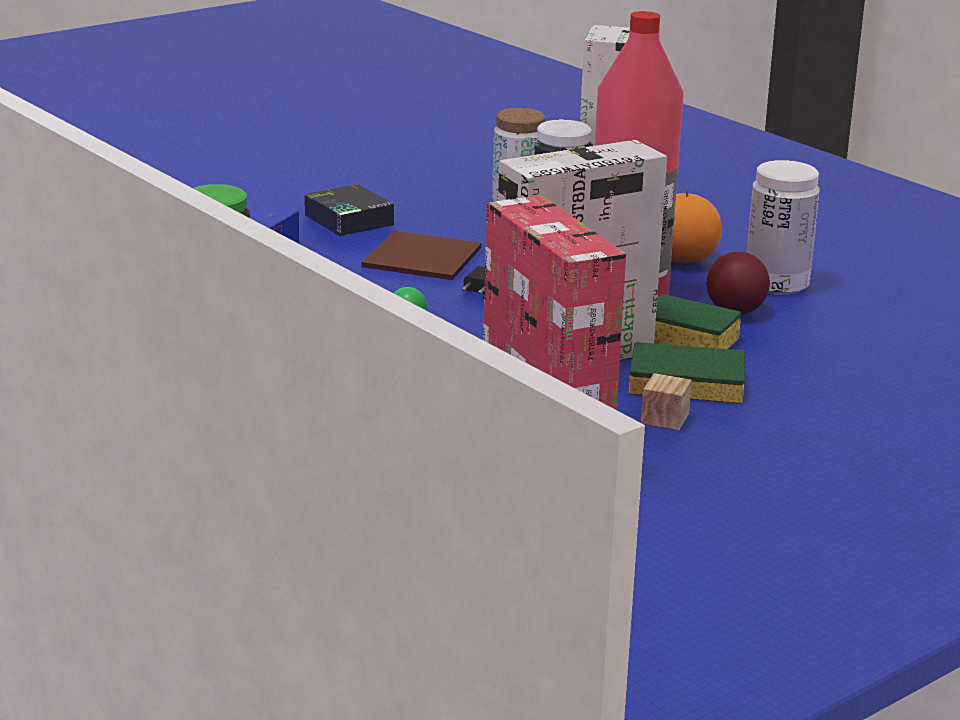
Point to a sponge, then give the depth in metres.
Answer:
[695, 323], 1.856 metres

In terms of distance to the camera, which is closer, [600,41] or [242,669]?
[242,669]

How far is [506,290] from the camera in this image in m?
1.651

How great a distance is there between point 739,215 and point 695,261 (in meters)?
0.195

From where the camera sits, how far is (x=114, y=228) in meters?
1.481

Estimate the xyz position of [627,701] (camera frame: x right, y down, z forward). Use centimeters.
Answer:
(10.5, 24.3, 131.5)

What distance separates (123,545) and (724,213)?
0.937 m

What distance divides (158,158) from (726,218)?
73.2 centimetres

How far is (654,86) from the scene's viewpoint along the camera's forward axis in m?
1.855

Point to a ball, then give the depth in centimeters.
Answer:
(738,282), 191.9 centimeters

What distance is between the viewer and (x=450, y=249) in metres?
2.094

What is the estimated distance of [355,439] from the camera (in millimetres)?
1272

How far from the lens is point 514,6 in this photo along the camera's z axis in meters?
5.101

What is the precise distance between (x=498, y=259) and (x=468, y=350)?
51.7 centimetres

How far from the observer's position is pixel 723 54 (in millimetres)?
4910

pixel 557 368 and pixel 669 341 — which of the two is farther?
pixel 669 341

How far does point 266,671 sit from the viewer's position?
1464 mm

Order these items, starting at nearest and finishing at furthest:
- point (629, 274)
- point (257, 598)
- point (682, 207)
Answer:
point (257, 598) → point (629, 274) → point (682, 207)

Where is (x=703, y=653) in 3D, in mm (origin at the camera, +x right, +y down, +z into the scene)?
(166, 218, 1373)
